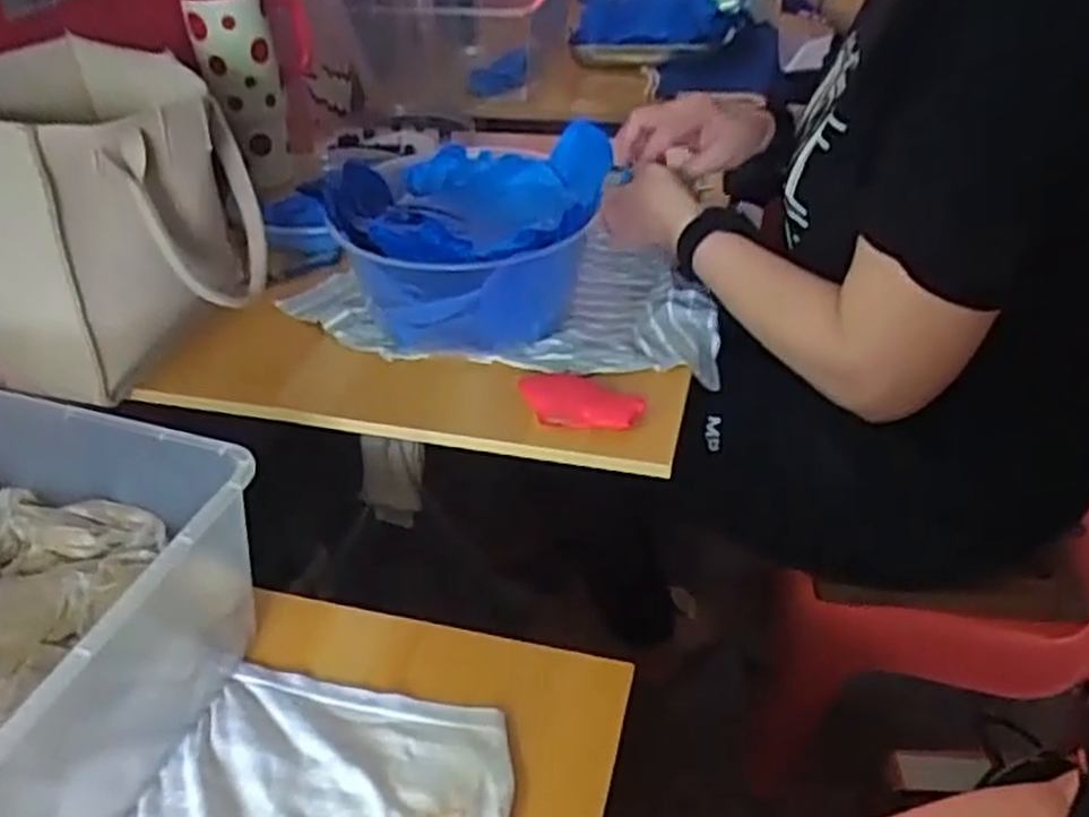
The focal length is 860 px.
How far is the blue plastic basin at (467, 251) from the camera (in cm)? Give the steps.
Opposite edges: (323, 204), (600, 204)
Actual size: about 23.6 cm
Size in the image = 600 - 323 = 277 px
Distance = focal length * actual size / size in the image = 860 * 23.6 / 277 = 73.3 cm
